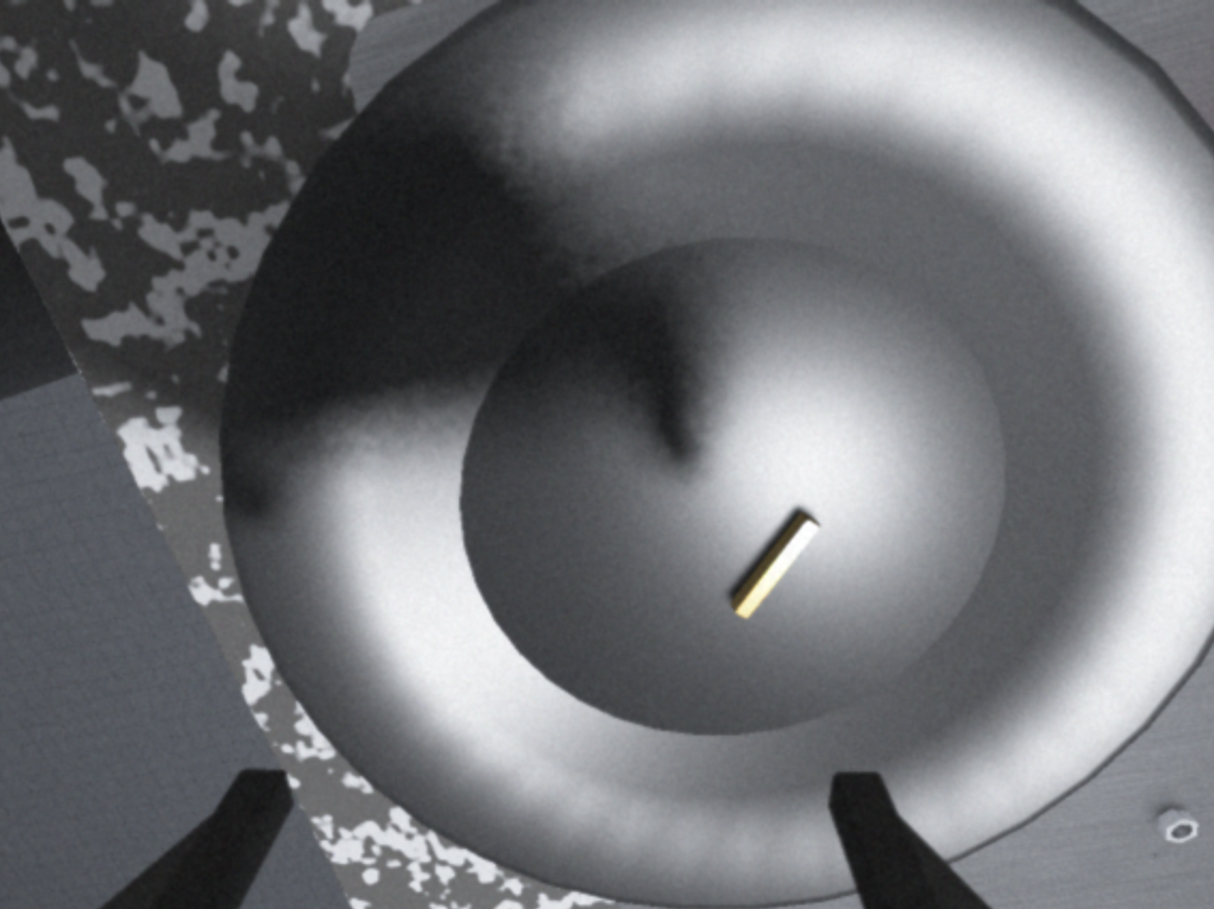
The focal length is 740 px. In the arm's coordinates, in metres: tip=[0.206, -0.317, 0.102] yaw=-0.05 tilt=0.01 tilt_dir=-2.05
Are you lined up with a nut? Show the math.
Nut: pixel (1176, 826)
Spot straight below the gripper: (581, 565)
Error right in the image: about 0.201 m
Error up in the image: about -0.102 m
Image right, in the arm's axes = (cos(yaw), sin(yaw)) = (cos(-0.05), sin(-0.05)) = (0.999, -0.050)
Image up, in the arm's axes = (-sin(yaw), cos(yaw)) = (0.050, 0.999)
Move = error right * image right + error up * image up = 0.201 * (0.999, -0.050) + (-0.102) * (0.050, 0.999) = (0.196, -0.112) m
Target = tip + move = (0.206, -0.317) + (0.196, -0.112) = (0.402, -0.429) m
Distance to move = sqrt(0.196^2 + (-0.112)^2) = 0.226 m
Lined up (within 0.02 m)? 0.226 >= 0.02, so no
